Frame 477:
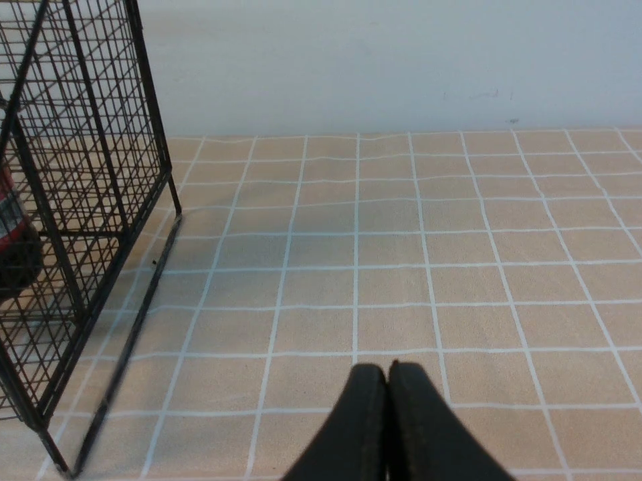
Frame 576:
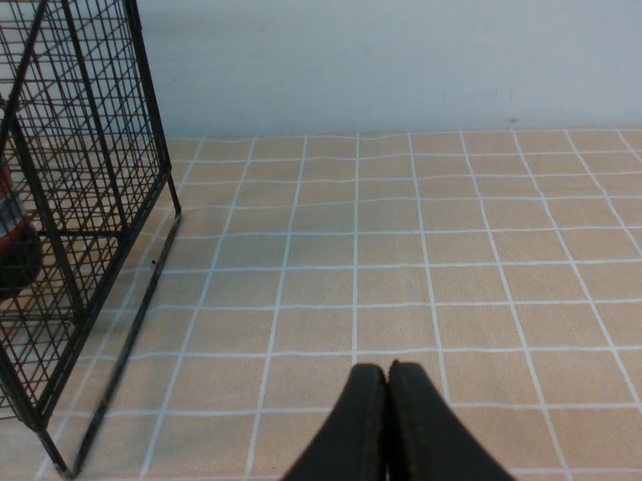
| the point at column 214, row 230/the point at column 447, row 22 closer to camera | The point at column 214, row 230. |
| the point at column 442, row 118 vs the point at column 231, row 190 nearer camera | The point at column 231, row 190. |
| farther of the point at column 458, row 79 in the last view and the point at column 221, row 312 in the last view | The point at column 458, row 79 in the last view. |
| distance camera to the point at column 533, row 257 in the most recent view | 412 mm. |
